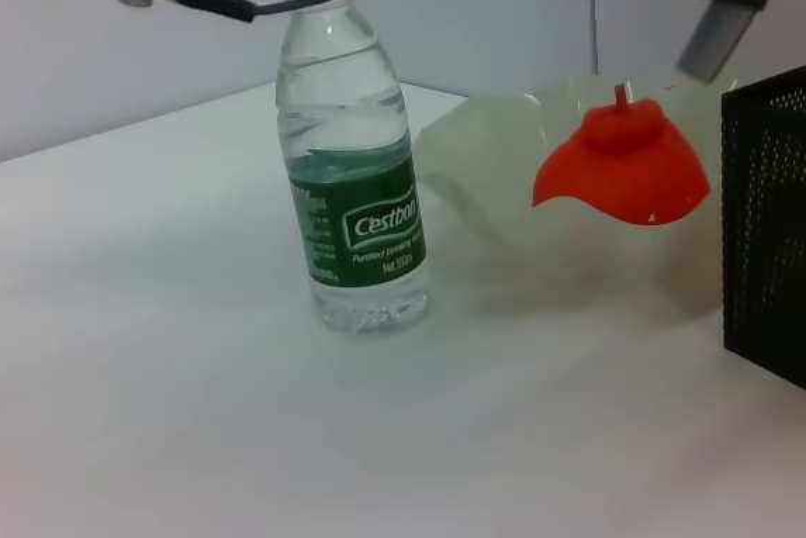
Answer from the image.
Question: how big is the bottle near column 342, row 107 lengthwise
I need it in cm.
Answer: 16 cm.

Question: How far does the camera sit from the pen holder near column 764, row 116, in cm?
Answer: 30 cm.

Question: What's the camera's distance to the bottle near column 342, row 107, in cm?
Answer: 37 cm.

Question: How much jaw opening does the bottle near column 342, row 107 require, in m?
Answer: 0.06 m.

